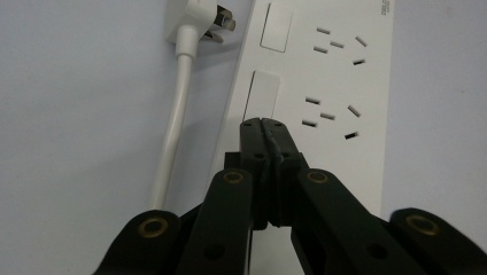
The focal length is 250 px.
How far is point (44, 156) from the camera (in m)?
0.130
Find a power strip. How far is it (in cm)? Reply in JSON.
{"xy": [311, 80], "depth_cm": 13.4}
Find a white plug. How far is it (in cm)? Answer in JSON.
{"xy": [192, 14], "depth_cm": 12.4}
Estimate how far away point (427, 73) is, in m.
0.177
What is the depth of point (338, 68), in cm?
13.8
